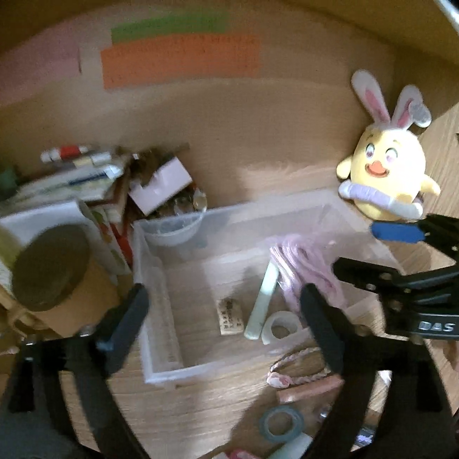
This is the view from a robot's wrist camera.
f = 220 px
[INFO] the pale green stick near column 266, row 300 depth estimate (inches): 8.6
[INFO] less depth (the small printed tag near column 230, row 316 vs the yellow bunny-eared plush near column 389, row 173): small printed tag
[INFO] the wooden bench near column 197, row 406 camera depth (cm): 15.1
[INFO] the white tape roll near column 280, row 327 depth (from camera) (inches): 7.7
